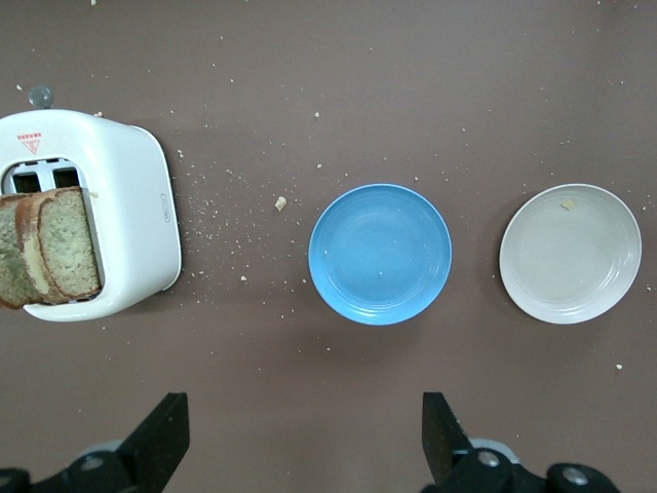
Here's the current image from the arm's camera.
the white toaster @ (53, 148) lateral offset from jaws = Left: 11 in.
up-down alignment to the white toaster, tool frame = Up: 6 in.
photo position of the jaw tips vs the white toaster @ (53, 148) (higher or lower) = Lower.
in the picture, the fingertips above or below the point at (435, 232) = Below.
